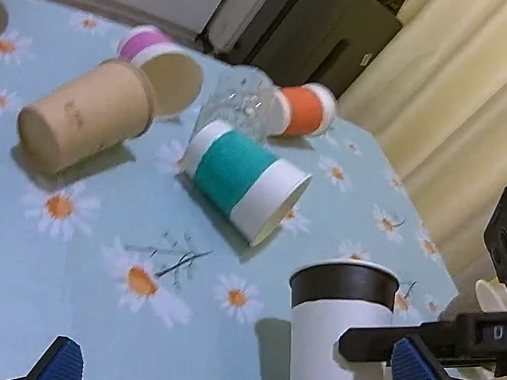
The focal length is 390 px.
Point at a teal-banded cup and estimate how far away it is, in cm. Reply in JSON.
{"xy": [243, 179], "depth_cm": 29.2}
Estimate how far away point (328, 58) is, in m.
1.218
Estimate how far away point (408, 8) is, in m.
1.144
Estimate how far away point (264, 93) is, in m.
0.379
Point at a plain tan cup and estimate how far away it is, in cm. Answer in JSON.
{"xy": [106, 105], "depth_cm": 24.7}
